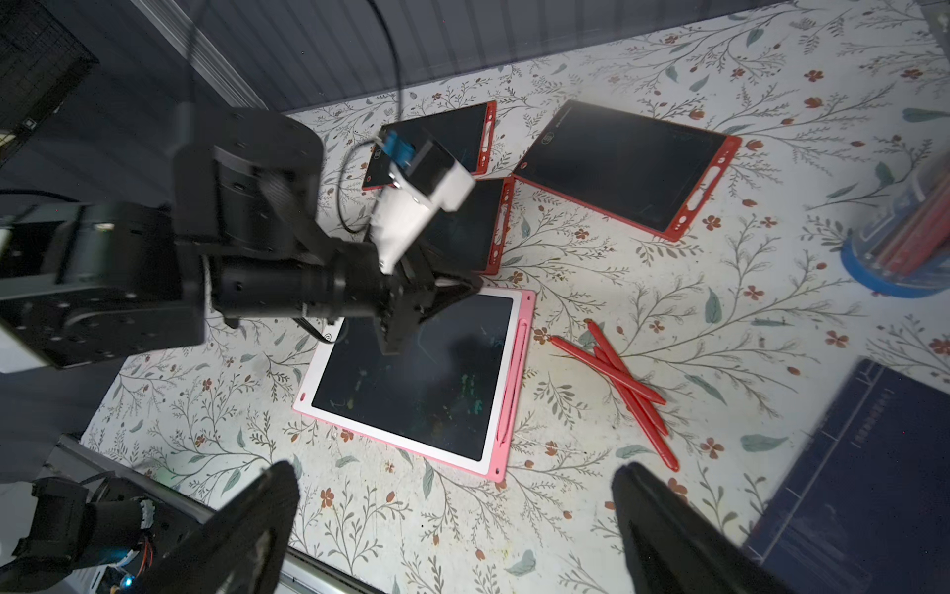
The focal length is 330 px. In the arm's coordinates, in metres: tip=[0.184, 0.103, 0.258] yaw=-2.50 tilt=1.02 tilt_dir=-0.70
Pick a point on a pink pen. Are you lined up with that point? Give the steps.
Pink pen: at (516, 380)
Going straight down, the gripper lands at: (555, 490)
Error right in the picture ~ -0.028 m
Error up in the picture ~ 0.093 m
Picture right, in the arm's axes = (cos(yaw), sin(yaw)) = (cos(-2.50), sin(-2.50)) = (-0.801, -0.598)
Picture up, in the arm's axes = (-sin(yaw), cos(yaw)) = (0.598, -0.801)
Move = error right * picture right + error up * picture up = -0.028 * (-0.801, -0.598) + 0.093 * (0.598, -0.801) = (0.078, -0.058) m
Goal = tip + move = (0.184, 0.103) + (0.078, -0.058) = (0.262, 0.045) m
Length of the move = sqrt(0.078**2 + (-0.058)**2) = 0.097 m
Lined up (within 0.02 m)? 0.097 >= 0.02, so no
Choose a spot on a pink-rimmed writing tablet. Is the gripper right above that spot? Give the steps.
Pink-rimmed writing tablet: at (391, 391)
Going straight down, the gripper lands at: (555, 490)
Error right in the picture ~ -0.173 m
Error up in the picture ~ 0.093 m
Picture right, in the arm's axes = (cos(yaw), sin(yaw)) = (cos(-2.50), sin(-2.50)) = (-0.801, -0.598)
Picture up, in the arm's axes = (-sin(yaw), cos(yaw)) = (0.598, -0.801)
Move = error right * picture right + error up * picture up = -0.173 * (-0.801, -0.598) + 0.093 * (0.598, -0.801) = (0.194, 0.029) m
Goal = tip + move = (0.184, 0.103) + (0.194, 0.029) = (0.378, 0.132) m
Length of the move = sqrt(0.194**2 + 0.029**2) = 0.196 m
Lined up (within 0.02 m)? 0.196 >= 0.02, so no
